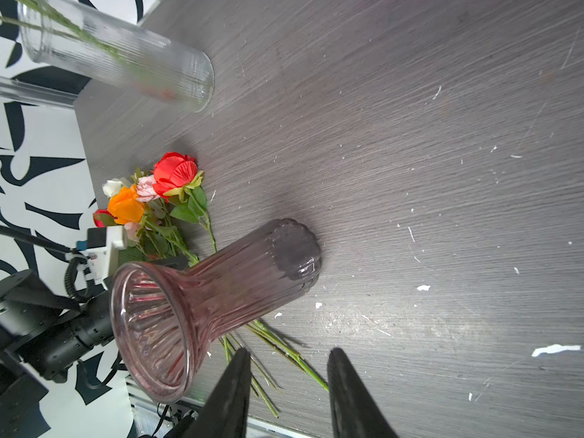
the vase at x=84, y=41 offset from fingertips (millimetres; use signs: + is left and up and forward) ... 223, 126, 270
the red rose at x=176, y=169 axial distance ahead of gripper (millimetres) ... 342
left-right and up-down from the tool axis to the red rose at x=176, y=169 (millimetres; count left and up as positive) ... 183, -31
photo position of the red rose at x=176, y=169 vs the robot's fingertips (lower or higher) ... higher
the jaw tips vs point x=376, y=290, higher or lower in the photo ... lower
